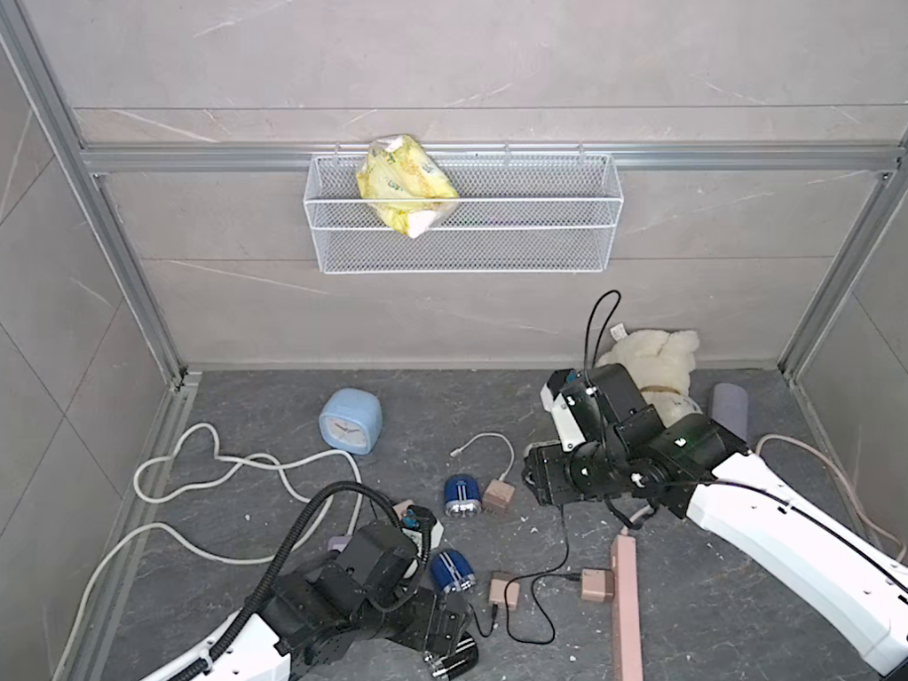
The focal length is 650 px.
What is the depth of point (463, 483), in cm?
102.9
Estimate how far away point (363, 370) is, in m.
1.24
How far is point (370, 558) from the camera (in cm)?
59.6
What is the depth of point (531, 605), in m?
0.93
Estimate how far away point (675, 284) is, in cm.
112.3
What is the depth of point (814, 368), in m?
1.24
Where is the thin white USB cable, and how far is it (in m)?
(457, 451), 1.092 m
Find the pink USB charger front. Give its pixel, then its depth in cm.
(498, 494), 102.5 cm
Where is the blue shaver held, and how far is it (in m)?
(463, 495), 1.013 m
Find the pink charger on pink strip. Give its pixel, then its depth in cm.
(597, 585), 92.7 cm
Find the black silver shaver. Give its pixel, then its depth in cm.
(466, 653), 85.8 cm
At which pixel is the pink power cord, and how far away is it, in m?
(769, 436), 1.096 m
